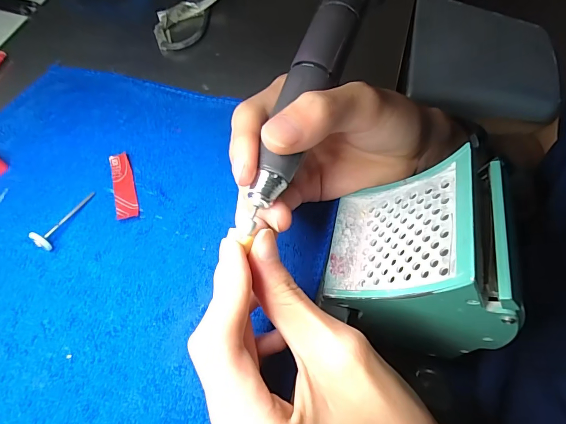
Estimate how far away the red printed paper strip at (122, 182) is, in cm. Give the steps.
Opposite edges: (120, 153), (128, 219)
True size ~ 4.6 cm
Apparent size = sqrt((128 - 120)**2 + (219 - 153)**2) = 66 px
Focal length ~ 370 px
Depth = focal length * true size / apparent size = 370 * 4.6 / 66 = 25.8 cm
